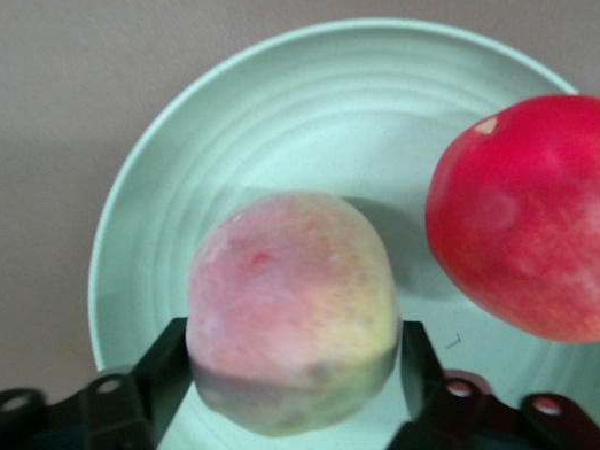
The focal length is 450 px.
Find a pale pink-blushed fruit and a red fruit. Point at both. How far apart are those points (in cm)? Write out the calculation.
Pale pink-blushed fruit: at (293, 312), depth ≈ 11.7 cm
Red fruit: at (562, 220), depth ≈ 11.3 cm
Offset across the image ≈ 7.3 cm
Depth offset = 11.7 - 11.3 = 0.4 cm
Total distance = sqrt(offset across the image^2 + depth offset^2) = sqrt(7.3^2 + 0.4^2) = 7.3 cm
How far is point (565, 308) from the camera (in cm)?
11.8
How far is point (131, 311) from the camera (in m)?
0.186
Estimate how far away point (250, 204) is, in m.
0.143
